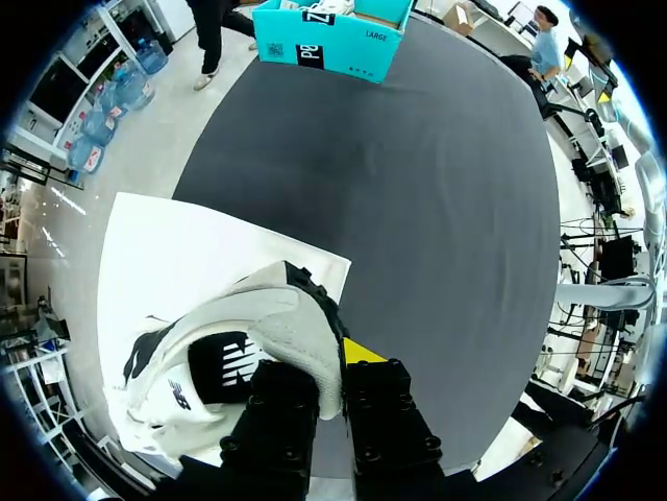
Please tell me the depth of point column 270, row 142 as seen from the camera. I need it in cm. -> 33.4 centimeters
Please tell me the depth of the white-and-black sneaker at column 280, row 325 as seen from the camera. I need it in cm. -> 8.7 centimeters
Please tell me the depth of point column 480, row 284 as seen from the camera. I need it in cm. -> 35.9 centimeters
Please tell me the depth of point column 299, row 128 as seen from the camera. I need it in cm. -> 34.0 centimeters
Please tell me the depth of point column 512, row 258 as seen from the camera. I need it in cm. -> 37.1 centimeters
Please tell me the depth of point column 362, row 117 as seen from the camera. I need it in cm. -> 35.1 centimeters
